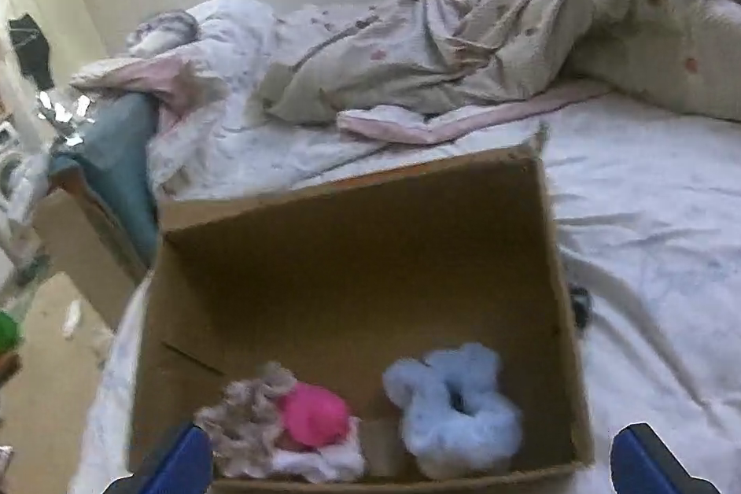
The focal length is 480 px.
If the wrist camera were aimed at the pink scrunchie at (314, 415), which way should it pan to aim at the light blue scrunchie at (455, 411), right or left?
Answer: right
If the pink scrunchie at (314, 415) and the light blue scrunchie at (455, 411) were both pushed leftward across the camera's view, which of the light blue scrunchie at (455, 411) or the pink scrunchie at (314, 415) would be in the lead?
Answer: the pink scrunchie
